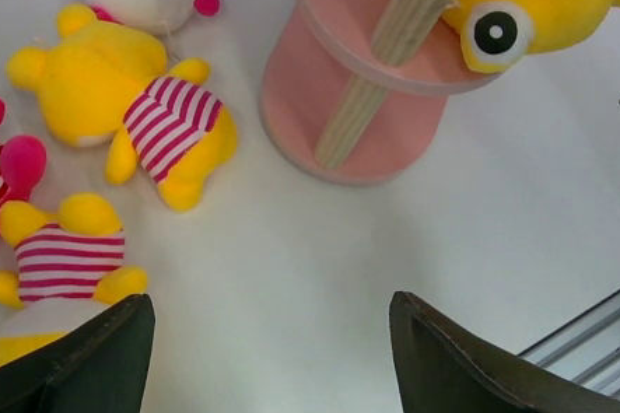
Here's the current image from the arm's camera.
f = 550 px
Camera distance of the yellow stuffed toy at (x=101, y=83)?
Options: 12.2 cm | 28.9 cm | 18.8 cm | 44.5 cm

44.5 cm

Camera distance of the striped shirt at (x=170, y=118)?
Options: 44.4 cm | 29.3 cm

44.4 cm

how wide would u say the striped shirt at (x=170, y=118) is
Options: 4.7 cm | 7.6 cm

7.6 cm

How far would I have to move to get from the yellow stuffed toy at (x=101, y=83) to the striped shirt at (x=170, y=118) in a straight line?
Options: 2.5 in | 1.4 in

2.5 in

